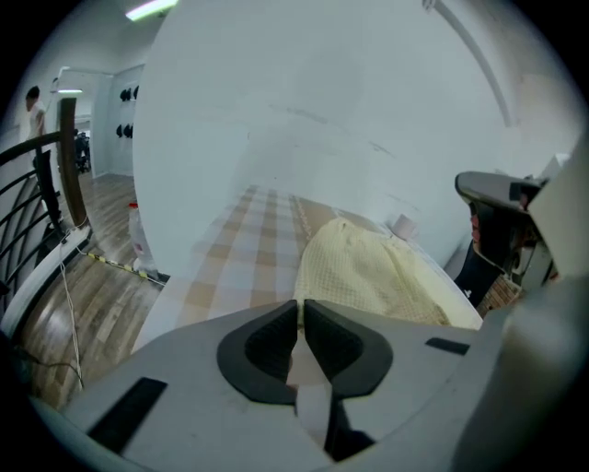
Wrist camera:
Is the surface at <408, 253> farther from the camera than the surface at <184, 202>, or is it the other way around?
surface at <184, 202>
If you measured from the camera, would the surface at <202, 128> or the surface at <335, 252> be closer?
surface at <335, 252>
I need to know which of the surface at <284, 120> and the surface at <360, 191> is farther from the camera.
surface at <360, 191>
